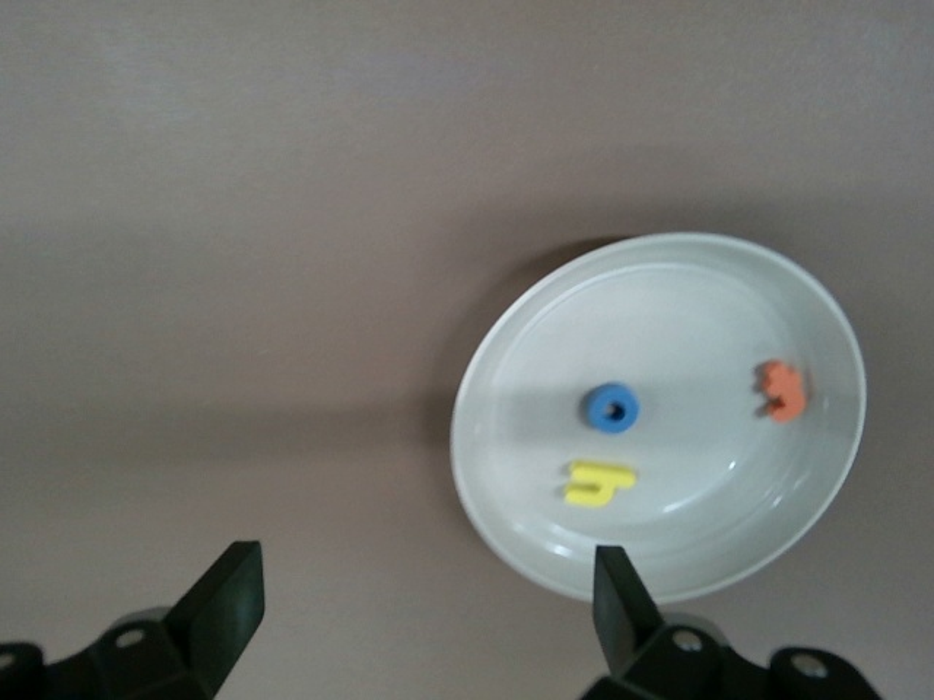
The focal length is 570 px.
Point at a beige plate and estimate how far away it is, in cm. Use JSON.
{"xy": [511, 366], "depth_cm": 27.6}
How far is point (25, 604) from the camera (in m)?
0.334
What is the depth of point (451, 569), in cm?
32.8
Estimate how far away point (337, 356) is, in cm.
28.3
